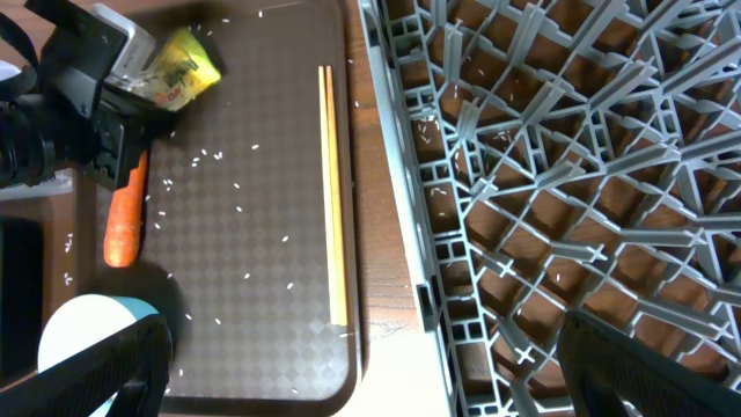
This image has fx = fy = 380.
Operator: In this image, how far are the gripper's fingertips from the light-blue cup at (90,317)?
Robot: Approximately 35.8 cm
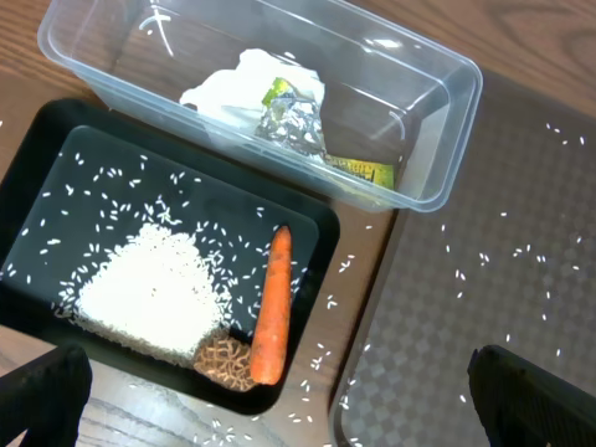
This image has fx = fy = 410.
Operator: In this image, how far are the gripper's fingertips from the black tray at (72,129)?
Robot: Approximately 35.0 cm
